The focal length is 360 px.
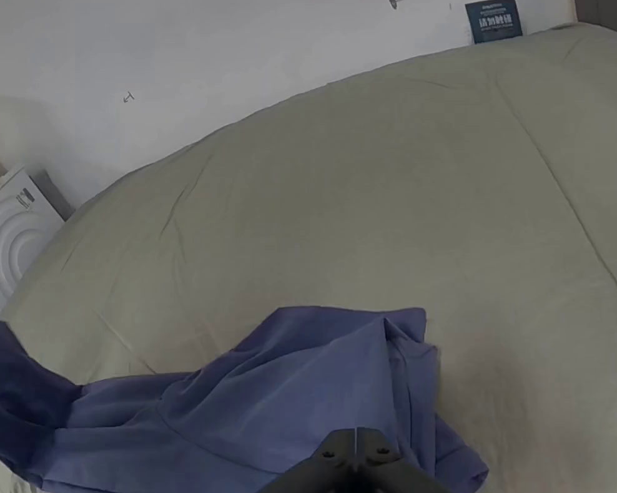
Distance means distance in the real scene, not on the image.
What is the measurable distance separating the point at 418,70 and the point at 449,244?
2.109 feet

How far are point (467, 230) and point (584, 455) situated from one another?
23.2 centimetres

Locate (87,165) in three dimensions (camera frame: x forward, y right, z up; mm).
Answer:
(1389, -991, 377)

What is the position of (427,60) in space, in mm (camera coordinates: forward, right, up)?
(852, 306, 515)

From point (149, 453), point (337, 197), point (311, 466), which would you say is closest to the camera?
point (311, 466)

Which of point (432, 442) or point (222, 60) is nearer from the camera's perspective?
point (432, 442)

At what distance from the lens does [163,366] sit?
0.363 metres

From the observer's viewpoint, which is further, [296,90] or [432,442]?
[296,90]

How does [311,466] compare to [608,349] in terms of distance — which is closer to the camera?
[311,466]

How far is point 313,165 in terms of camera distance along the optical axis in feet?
1.870

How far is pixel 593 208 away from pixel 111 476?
532 mm

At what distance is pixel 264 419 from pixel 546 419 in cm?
19.8

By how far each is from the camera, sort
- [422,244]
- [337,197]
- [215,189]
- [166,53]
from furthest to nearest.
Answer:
[166,53] > [215,189] > [337,197] > [422,244]

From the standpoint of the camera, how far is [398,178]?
1.446 feet

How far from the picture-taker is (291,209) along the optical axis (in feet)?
1.597

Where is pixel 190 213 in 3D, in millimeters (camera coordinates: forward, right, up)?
(643, -221, 64)

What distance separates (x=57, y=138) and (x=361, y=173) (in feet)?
4.927

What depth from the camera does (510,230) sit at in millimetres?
302

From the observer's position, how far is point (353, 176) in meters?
0.492

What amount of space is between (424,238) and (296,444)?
23.0cm

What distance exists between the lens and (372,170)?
48.1cm

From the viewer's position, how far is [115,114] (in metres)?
1.239

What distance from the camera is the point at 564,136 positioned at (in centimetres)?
36.9
